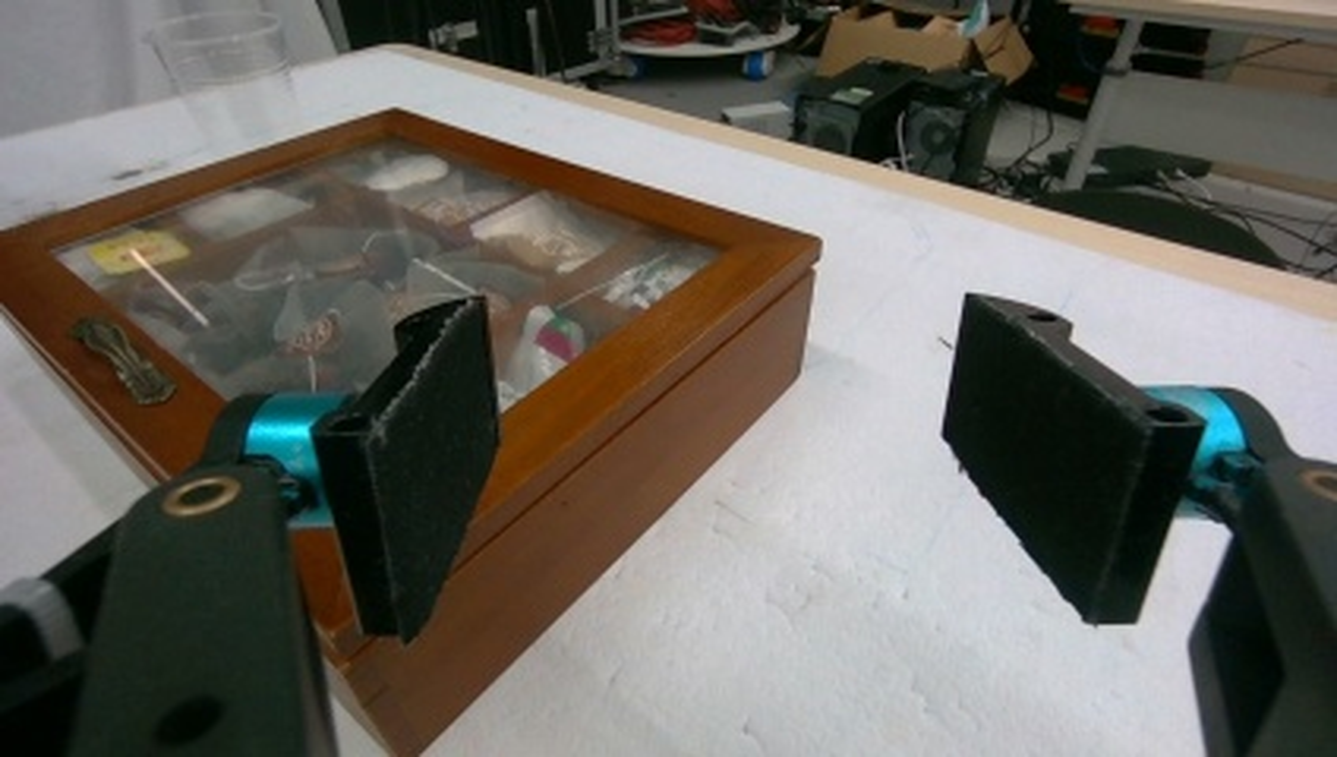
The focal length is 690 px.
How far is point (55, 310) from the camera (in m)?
0.22
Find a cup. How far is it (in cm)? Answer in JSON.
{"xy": [219, 48], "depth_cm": 35.4}
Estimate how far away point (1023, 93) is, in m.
2.57
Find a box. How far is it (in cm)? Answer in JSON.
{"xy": [871, 33], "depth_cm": 237.9}
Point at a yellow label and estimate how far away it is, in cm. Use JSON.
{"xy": [137, 250], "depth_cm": 26.5}
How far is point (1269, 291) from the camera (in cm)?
34.2
